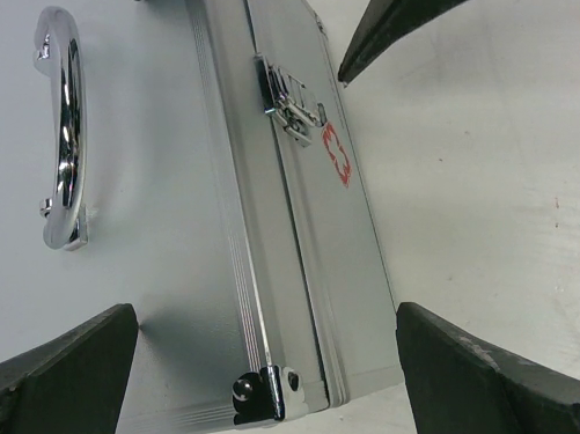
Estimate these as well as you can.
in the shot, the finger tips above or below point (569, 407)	Above
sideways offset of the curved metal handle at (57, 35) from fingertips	Left: 3.0 inches
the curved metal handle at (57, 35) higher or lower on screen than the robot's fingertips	Higher
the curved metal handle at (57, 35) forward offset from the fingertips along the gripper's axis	3.6 inches
